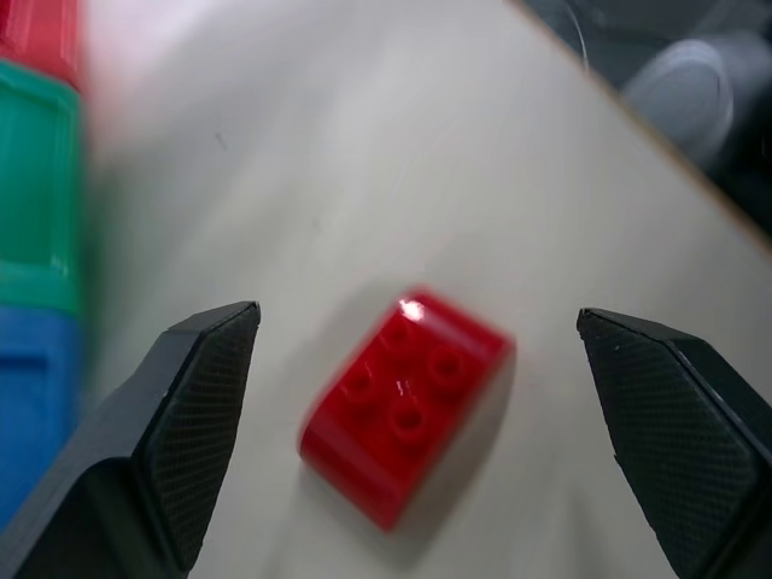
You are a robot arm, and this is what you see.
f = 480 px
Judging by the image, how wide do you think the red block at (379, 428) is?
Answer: Roughly 33 mm.
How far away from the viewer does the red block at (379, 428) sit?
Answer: Roughly 121 mm.
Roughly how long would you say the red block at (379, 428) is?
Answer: Roughly 58 mm.
